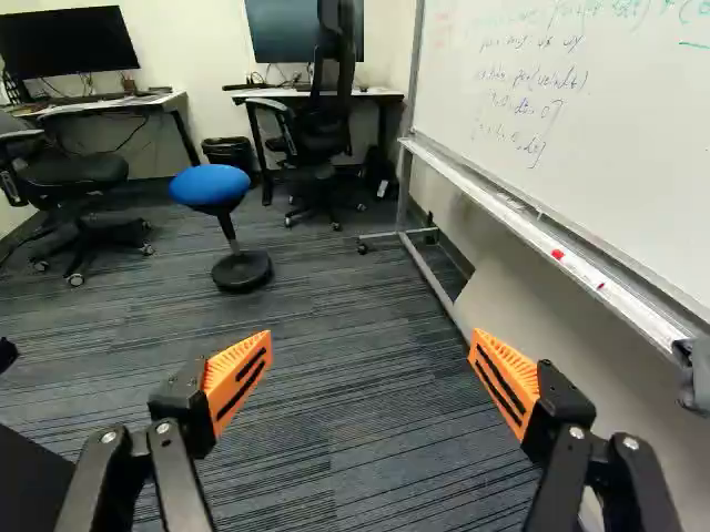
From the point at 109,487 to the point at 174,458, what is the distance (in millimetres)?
21

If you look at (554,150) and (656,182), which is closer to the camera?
(656,182)

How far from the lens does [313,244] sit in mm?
1819

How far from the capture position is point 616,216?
493 mm

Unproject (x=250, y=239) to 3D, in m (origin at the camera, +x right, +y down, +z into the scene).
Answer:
(-0.806, -0.269, 1.853)

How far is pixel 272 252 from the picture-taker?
1745 millimetres

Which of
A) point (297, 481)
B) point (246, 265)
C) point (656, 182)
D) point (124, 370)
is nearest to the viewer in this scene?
point (656, 182)

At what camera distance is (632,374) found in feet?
2.091

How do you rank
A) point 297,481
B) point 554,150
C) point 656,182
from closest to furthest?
point 656,182, point 554,150, point 297,481

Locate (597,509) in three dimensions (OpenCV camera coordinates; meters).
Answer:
(0.651, 0.648, 0.700)

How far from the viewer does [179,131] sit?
2.263m

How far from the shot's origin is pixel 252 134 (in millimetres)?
2410

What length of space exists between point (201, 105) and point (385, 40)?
5.344ft

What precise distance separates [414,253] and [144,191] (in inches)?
100.50

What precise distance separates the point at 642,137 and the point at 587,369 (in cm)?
61.8

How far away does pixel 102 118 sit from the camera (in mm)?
2067

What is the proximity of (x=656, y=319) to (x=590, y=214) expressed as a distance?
0.232 metres

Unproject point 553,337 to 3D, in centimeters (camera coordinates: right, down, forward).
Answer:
(61.4, 19.4, 85.1)

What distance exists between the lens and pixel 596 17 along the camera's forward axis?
0.464m

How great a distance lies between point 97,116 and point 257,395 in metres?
2.677

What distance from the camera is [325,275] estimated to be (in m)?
1.569

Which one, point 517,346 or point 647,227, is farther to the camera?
point 517,346

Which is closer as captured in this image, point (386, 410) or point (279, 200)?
point (386, 410)
